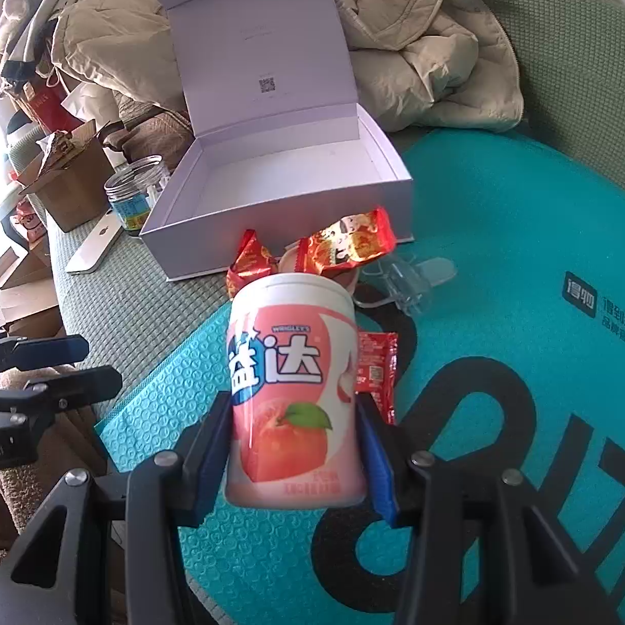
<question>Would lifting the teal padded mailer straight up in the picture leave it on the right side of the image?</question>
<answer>yes</answer>
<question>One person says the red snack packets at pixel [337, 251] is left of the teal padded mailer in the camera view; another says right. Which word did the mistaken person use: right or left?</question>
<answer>right</answer>
